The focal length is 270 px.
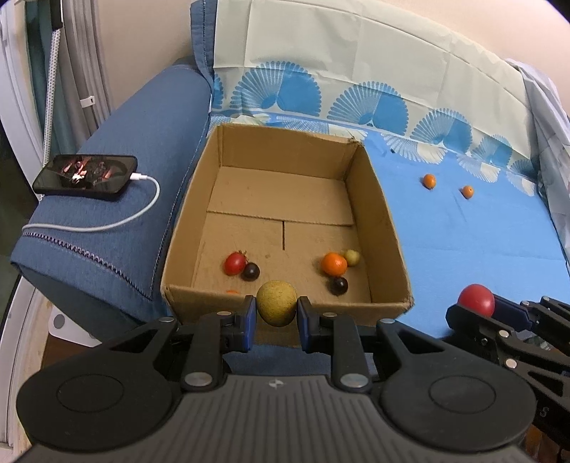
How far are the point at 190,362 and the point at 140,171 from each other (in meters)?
0.337

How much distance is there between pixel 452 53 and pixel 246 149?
75.7 cm

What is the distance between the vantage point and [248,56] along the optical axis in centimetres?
59.1

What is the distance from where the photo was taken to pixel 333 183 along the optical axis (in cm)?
53.4

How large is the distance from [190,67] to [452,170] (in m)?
0.858

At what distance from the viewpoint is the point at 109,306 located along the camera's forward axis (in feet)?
0.782

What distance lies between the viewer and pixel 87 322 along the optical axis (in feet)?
0.980

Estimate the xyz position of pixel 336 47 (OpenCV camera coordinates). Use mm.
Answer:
(163, -532, 585)

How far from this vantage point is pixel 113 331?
1.013 ft

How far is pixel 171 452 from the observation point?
35 millimetres

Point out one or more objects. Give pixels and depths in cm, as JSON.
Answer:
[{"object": "brown cardboard box", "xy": [387, 228], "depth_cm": 35.4}]

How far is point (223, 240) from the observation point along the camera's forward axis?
41.7 centimetres

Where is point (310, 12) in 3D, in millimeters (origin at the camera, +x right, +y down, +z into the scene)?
(87, -609, 518)

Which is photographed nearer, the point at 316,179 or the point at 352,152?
the point at 352,152

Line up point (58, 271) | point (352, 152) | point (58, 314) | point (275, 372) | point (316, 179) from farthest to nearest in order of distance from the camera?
point (58, 314), point (316, 179), point (352, 152), point (275, 372), point (58, 271)

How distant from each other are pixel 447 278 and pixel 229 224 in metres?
0.431

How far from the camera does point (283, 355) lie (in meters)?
0.346

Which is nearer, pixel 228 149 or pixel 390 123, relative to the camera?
pixel 228 149
